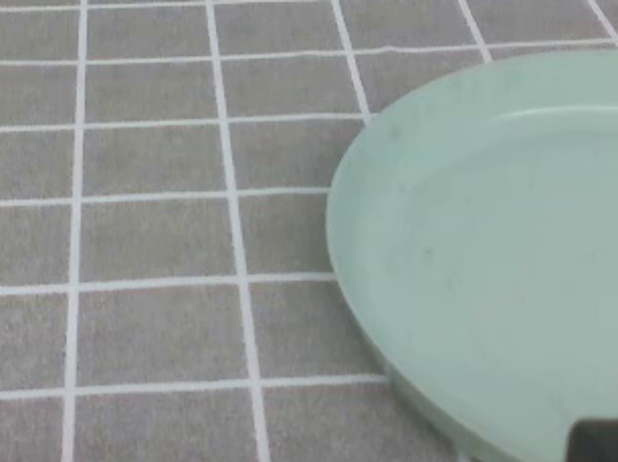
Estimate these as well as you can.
Operator: So how far is the surface at (530,307) from the surface at (213,412) in inches?
Robot: 3.9
Operator: Need depth of the surface at (178,122) from the camera. Report lengths in inches.
Robot: 16.5
Operator: how far is the surface at (83,206) from the surface at (178,122) in real life
Report lengths in inches.
Robot: 2.2
Operator: Can you measure the surface at (148,422) to the surface at (178,331) in inches?
Robot: 1.3
Operator: Estimate the distance from the camera to the surface at (530,307). Report lengths in inches.
Robot: 14.2
